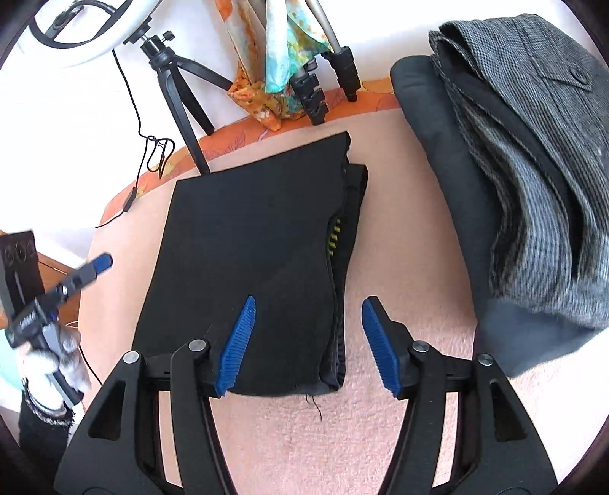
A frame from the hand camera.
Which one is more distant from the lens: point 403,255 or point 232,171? point 232,171
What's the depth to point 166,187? 33.7cm
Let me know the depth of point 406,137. 20.4cm
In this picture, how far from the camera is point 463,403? 5.1cm
